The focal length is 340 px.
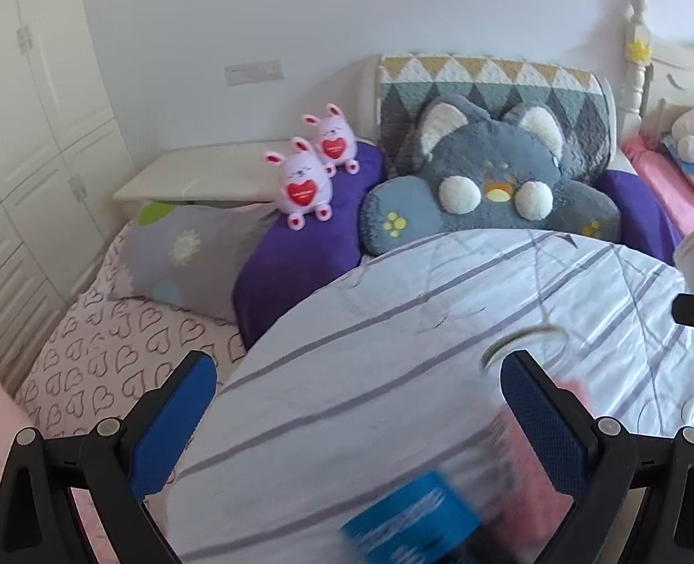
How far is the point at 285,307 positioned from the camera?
1.859ft

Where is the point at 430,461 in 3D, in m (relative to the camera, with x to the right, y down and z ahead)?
(0.054, 0.121, 0.203)

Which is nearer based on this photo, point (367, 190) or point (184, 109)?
point (367, 190)

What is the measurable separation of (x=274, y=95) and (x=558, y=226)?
3.494ft

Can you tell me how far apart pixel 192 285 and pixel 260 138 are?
0.722 metres

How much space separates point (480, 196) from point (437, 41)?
0.553m

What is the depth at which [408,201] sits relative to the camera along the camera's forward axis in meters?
0.764

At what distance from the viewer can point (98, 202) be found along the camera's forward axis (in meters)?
1.443

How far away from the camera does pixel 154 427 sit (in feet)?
0.234

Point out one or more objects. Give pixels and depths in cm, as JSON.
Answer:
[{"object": "purple cushion", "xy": [303, 250], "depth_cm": 61.5}]

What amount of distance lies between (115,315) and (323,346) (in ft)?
3.336

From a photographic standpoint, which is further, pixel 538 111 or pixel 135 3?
pixel 135 3

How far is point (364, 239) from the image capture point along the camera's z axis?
2.597 ft

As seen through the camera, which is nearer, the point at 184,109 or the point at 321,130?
the point at 321,130

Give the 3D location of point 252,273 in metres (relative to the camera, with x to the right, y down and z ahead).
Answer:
(-0.165, -0.014, 0.591)

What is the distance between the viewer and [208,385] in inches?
4.11

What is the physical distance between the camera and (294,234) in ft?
2.101

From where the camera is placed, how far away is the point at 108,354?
850mm
